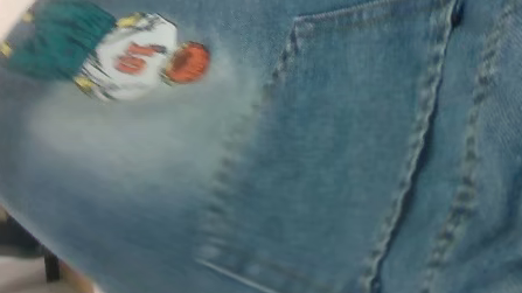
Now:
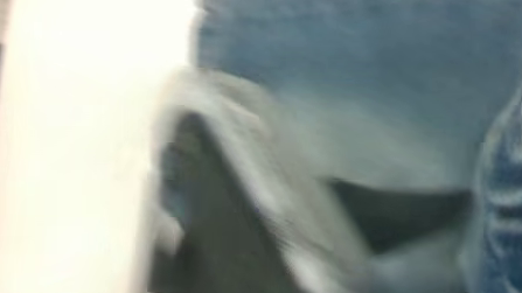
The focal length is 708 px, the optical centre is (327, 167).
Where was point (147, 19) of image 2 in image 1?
out of view
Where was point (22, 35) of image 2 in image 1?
out of view
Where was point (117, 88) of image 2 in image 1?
out of view
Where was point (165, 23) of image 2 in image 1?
out of view
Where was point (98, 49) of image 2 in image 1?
out of view
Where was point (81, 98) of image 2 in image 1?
out of view
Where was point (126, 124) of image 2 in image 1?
out of view
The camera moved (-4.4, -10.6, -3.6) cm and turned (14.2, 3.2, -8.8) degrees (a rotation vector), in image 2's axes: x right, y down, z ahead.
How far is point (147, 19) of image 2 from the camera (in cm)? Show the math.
In image 1: out of view, so can't triangulate
Depth by eye ≈ 60.6 cm
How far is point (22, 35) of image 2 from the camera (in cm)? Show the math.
In image 1: out of view, so can't triangulate
Depth by eye ≈ 86.2 cm
